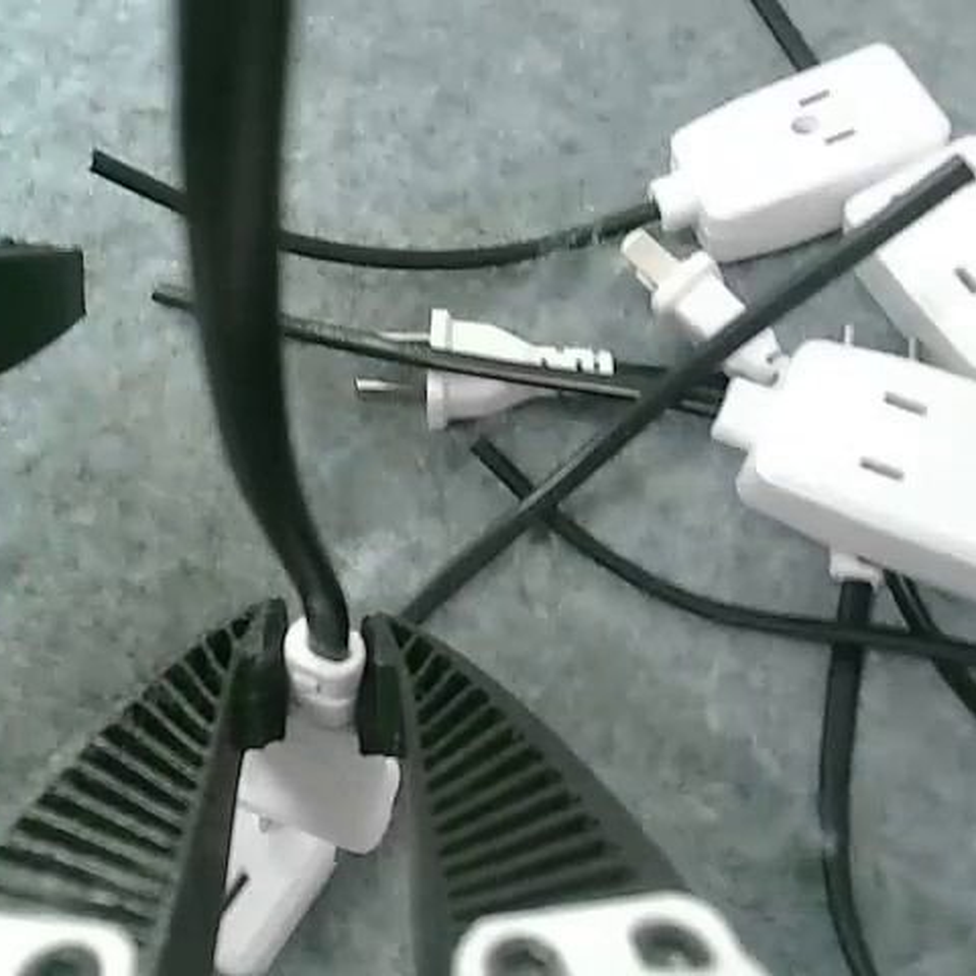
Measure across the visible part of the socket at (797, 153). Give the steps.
True span ≈ 3.4 cm
Opposite edges: (770, 86), (830, 231)
Span in pixels = √((830 - 770)² + (231 - 86)²) = 157 px
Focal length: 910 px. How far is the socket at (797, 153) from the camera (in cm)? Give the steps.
Depth = focal length · true span / span in pixels = 910 · 3.4 / 157 = 19.7 cm
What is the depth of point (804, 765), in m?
0.162
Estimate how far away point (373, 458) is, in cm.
19.7
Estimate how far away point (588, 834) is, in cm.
8.7
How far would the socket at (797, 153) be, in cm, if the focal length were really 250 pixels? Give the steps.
Depth = focal length · true span / span in pixels = 250 · 3.4 / 157 = 5.4 cm
